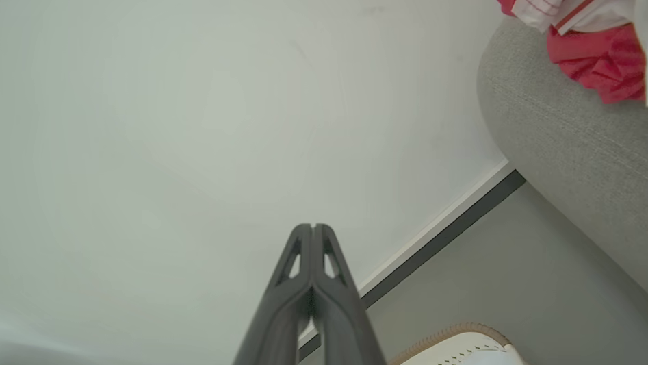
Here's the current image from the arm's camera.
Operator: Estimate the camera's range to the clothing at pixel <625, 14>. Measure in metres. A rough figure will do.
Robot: 0.18
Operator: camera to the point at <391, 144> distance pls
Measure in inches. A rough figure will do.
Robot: 23
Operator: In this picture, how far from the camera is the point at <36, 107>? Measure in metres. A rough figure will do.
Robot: 0.51
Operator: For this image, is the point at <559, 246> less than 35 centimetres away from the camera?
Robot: no
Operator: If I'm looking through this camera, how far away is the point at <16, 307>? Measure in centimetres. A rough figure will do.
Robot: 72
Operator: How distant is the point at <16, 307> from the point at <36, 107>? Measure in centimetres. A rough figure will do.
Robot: 54
